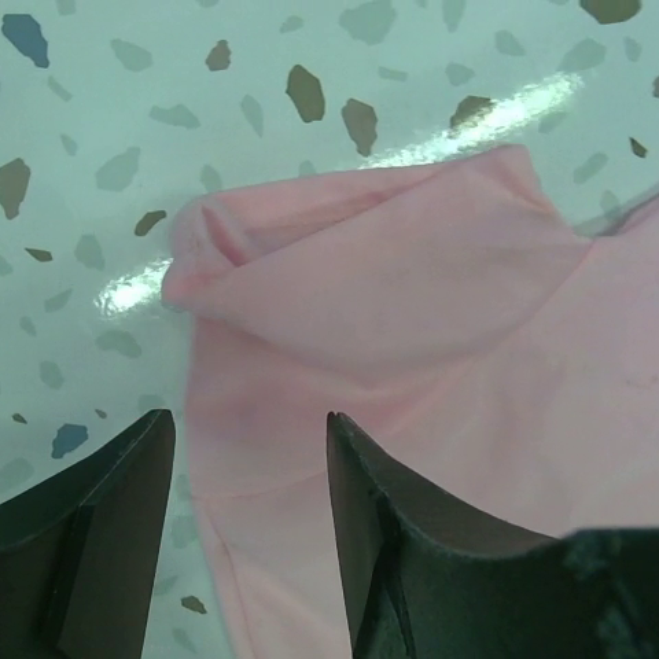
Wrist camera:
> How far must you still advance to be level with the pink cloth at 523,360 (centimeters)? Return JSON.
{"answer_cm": 5.3}
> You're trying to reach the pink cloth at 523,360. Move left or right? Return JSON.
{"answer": "right"}
